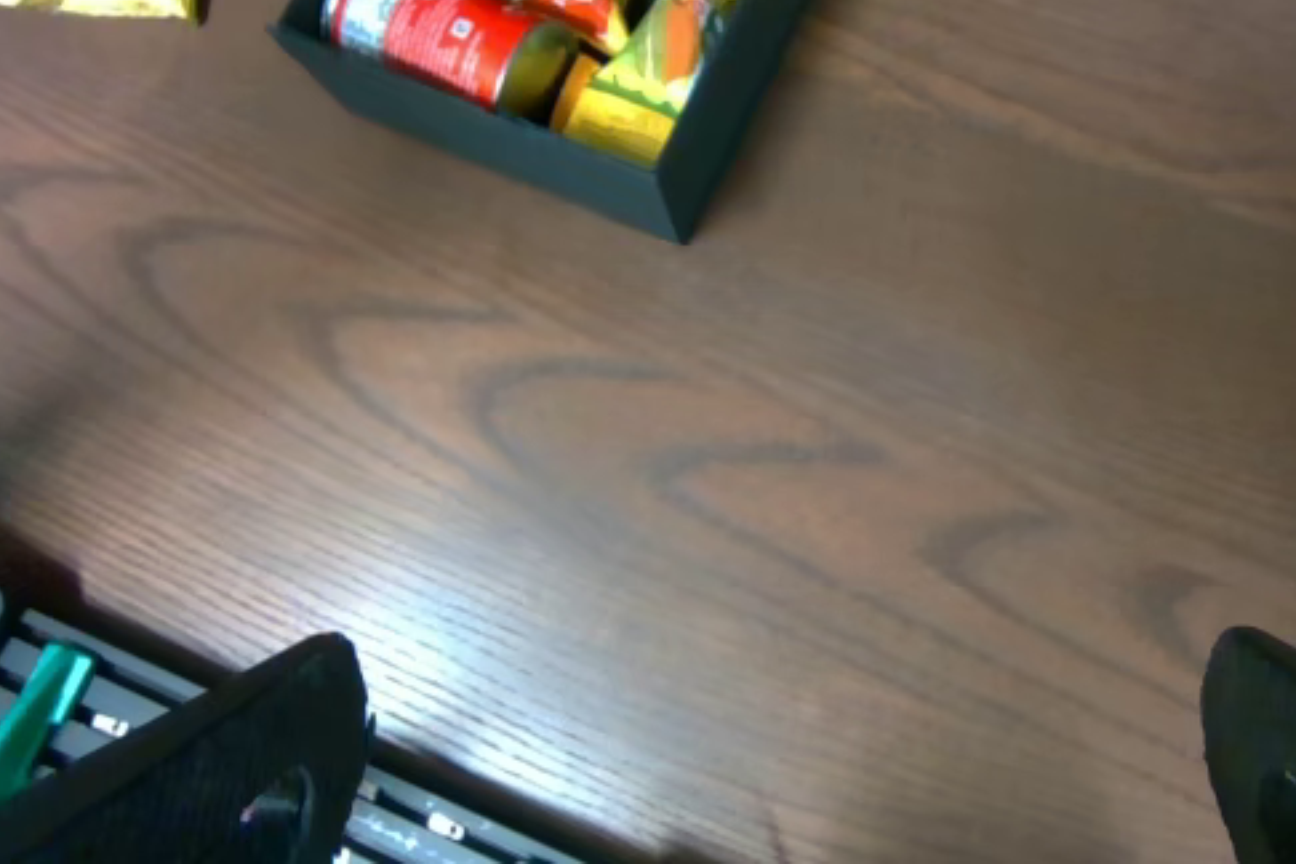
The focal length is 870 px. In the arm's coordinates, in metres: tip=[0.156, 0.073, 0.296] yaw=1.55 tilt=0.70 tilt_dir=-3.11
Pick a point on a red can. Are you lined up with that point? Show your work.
Red can: at (409, 14)
Where the gripper would land if lowered vertically: (798, 639)
Gap right in the picture ≈ -0.178 m
Gap up in the picture ≈ 0.274 m
Picture right, in the arm's axes = (cos(yaw), sin(yaw)) = (cos(1.55), sin(1.55)) = (0.021, 1.000)
Picture up, in the arm's axes = (-sin(yaw), cos(yaw)) = (-1.000, 0.021)
Move = gap right · picture right + gap up · picture up = -0.178 · (0.021, 1.000) + 0.274 · (-1.000, 0.021) = (-0.278, -0.172) m
Goal = tip + move = (0.156, 0.073) + (-0.278, -0.172) = (-0.122, -0.099) m
Length of the move = √((-0.278)² + (-0.172)²) = 0.327 m
Lined up (within 0.02 m)? 0.327 ≥ 0.02, so no
